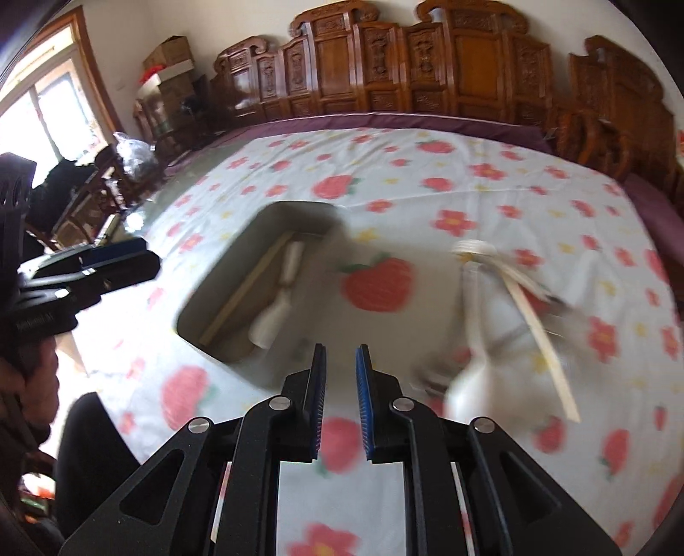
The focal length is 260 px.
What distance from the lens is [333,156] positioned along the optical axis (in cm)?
51.2

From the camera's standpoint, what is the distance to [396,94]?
98.0 cm

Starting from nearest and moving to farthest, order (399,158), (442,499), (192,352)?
(442,499)
(192,352)
(399,158)

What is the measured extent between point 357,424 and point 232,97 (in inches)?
78.61

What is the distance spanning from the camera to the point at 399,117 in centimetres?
94.5

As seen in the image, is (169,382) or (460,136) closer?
(169,382)

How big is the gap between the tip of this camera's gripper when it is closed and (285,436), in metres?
0.065

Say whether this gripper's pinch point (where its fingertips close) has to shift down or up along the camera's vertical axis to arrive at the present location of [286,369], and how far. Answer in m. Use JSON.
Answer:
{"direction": "down", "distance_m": 0.038}

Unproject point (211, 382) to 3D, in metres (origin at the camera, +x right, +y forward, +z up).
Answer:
(-0.135, 0.241, -0.099)

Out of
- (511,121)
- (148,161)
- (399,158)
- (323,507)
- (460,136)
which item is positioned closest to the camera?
(323,507)

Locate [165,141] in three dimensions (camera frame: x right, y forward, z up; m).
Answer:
(-1.176, 1.277, 0.987)

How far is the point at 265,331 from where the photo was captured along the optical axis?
0.238 metres

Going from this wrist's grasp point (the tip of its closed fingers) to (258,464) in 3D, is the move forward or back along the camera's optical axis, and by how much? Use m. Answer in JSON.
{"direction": "back", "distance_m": 0.077}

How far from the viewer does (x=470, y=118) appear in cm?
86.0

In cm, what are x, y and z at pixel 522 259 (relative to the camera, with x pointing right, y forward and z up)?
(21.7, 25.9, 3.4)

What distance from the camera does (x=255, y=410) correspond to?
0.073m

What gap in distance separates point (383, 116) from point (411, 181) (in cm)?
83.1

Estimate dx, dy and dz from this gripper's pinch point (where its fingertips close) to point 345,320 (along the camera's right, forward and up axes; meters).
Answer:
(0.004, 0.130, 0.005)

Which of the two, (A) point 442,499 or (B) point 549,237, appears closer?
(A) point 442,499

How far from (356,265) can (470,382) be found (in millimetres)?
181

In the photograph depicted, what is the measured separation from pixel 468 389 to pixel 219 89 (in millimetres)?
2142

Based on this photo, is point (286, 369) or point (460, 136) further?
point (460, 136)

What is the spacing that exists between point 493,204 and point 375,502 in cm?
39.2

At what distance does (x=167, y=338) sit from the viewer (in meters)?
0.290

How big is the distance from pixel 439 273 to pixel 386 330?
0.295ft

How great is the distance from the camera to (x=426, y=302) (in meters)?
0.254

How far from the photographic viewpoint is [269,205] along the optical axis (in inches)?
12.76
